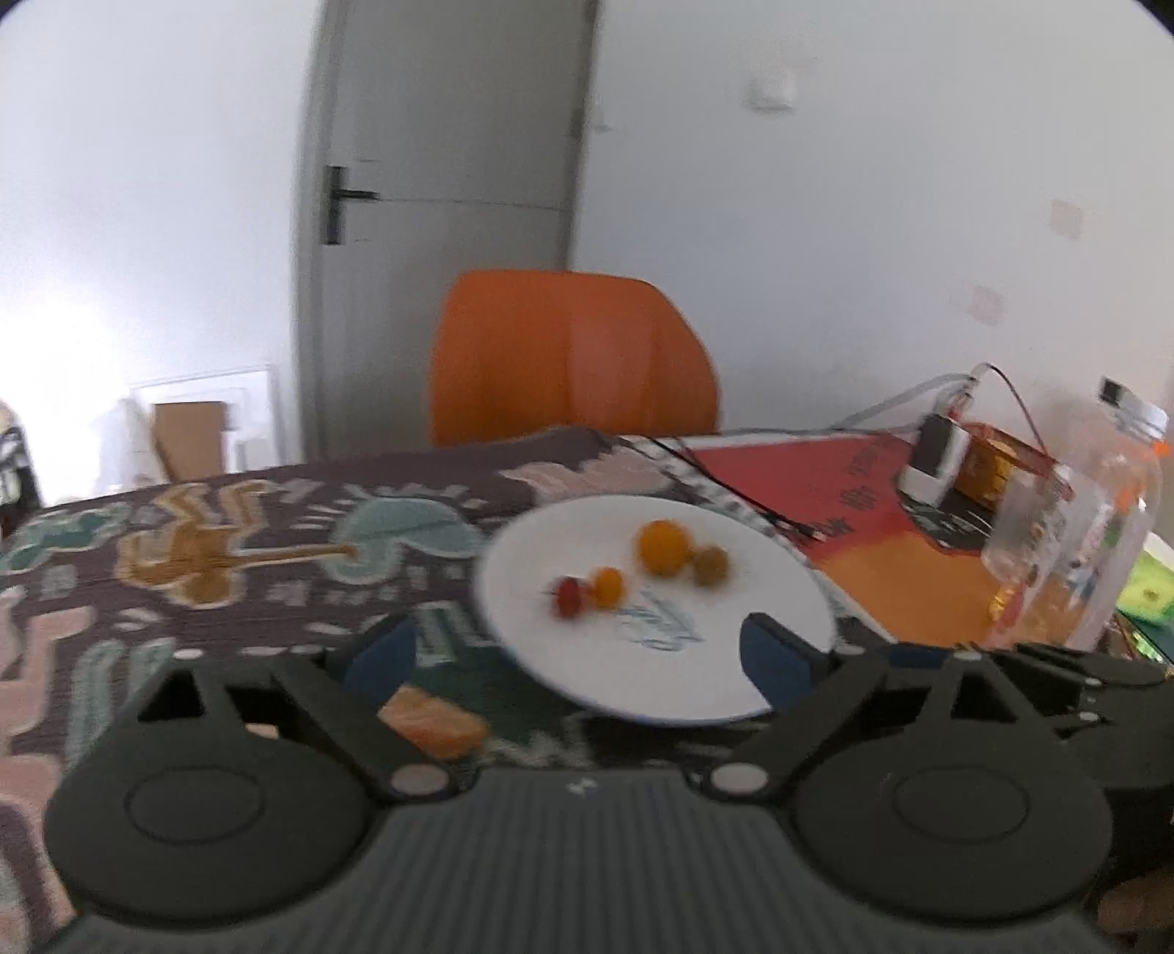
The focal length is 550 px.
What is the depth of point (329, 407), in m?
1.56
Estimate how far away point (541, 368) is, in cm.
80.7
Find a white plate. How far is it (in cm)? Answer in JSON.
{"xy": [666, 667], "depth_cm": 29.0}
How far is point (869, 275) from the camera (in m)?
0.81
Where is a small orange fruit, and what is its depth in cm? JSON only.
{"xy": [662, 544], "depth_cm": 35.2}
